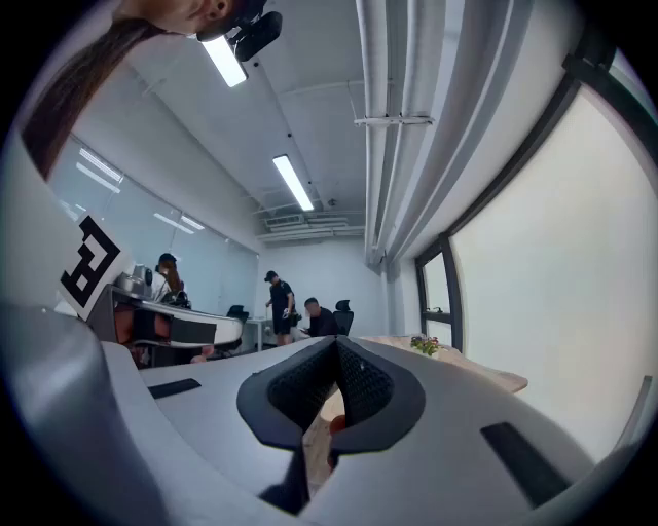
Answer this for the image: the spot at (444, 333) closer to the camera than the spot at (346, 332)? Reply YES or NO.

YES.

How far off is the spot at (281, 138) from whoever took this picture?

Around 6.2 ft.

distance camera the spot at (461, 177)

I'd say 2.3 ft.

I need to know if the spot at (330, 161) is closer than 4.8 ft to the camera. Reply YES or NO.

NO.

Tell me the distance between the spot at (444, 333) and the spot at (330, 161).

Looks like 9.5 ft.

